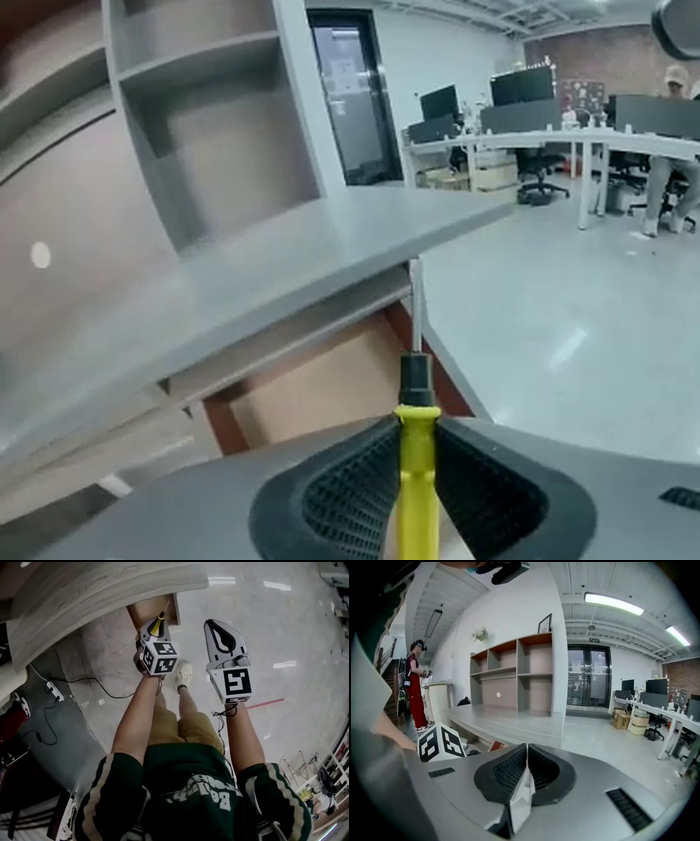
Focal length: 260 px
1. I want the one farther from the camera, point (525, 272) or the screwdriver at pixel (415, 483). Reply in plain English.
Of point (525, 272) and the screwdriver at pixel (415, 483), the more distant from the viewpoint is point (525, 272).
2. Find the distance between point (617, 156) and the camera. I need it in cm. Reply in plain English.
From the viewpoint of this photo, point (617, 156) is 199 cm away.
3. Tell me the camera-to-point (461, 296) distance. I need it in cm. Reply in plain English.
Measured from the camera, point (461, 296) is 133 cm away.
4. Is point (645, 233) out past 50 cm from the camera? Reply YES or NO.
YES
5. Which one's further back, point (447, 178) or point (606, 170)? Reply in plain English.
Between point (447, 178) and point (606, 170), the greater distance from the camera belongs to point (447, 178).
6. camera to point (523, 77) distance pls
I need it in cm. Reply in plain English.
Point (523, 77) sits 153 cm from the camera.
